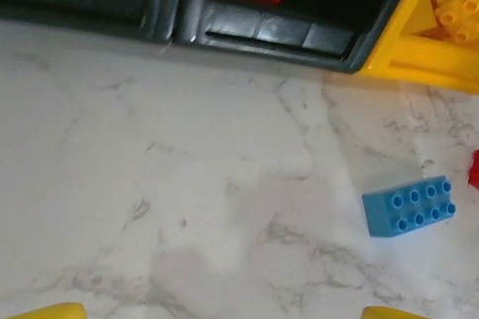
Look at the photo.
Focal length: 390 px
<question>Moving the blue rectangular studded brick at column 405, row 208 which way, left or right, would make it less off-centre in the picture?</question>
<answer>Left.</answer>
<question>In a vertically flipped version of this photo, is the blue rectangular studded brick at column 405, row 208 on the left or right?</question>
<answer>Right.</answer>
